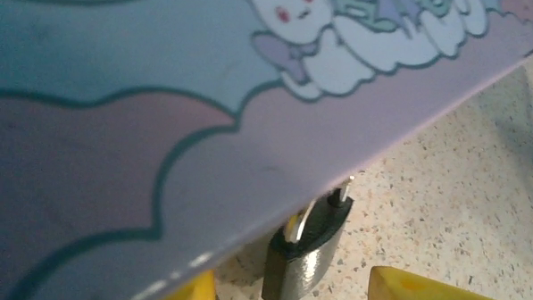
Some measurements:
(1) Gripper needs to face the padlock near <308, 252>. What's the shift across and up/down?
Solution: 0.2 in right / 0.3 in up
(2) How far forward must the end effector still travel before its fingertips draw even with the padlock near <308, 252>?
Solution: 0.2 in
